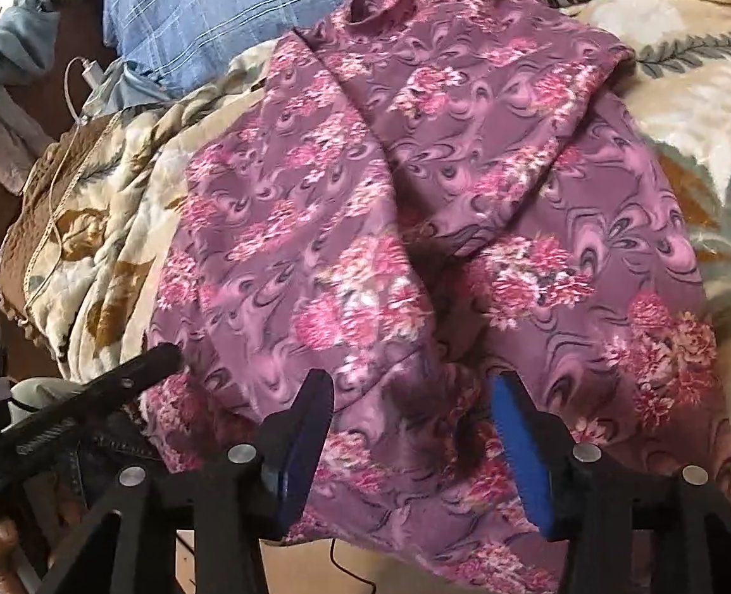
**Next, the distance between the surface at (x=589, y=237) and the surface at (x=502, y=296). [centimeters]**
5.1 centimeters.

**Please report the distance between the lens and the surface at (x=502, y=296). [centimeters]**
18.0 centimeters.

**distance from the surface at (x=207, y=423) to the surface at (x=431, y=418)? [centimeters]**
17.7 centimeters.

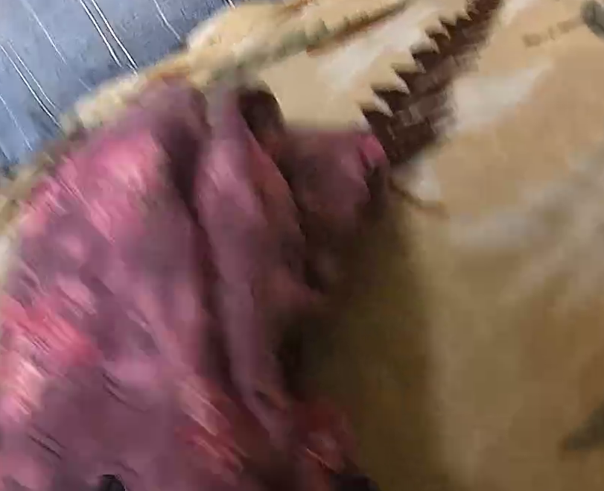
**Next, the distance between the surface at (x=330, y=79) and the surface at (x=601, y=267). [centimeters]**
19.3 centimeters.

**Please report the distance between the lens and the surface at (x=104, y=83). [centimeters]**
47.1 centimeters.

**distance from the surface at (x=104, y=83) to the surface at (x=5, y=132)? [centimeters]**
21.6 centimeters.

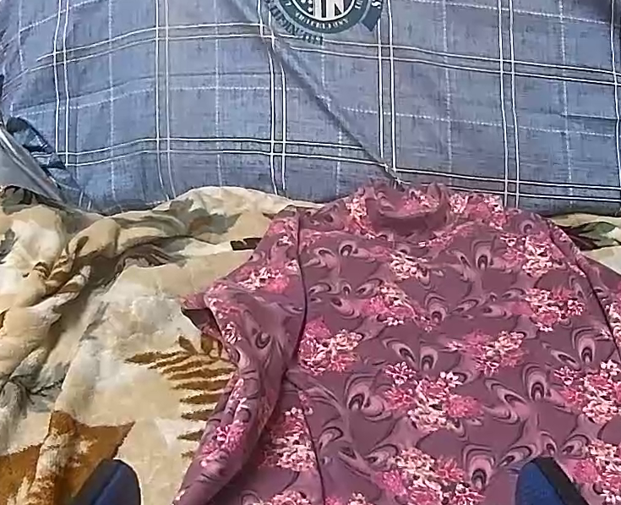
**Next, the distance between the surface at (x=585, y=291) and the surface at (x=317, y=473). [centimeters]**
30.3 centimeters.

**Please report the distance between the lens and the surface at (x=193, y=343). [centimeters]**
43.0 centimeters.

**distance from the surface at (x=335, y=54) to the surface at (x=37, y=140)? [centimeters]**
41.8 centimeters.

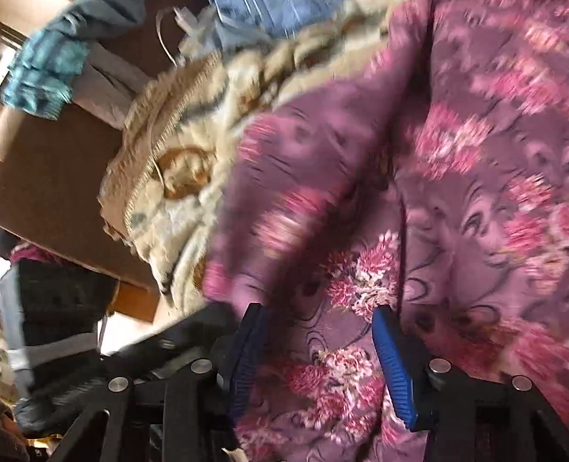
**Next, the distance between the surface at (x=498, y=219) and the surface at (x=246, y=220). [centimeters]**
12.8 centimeters.

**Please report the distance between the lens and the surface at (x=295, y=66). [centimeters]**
32.3 centimeters.

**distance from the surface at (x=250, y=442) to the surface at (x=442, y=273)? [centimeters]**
17.0 centimeters.

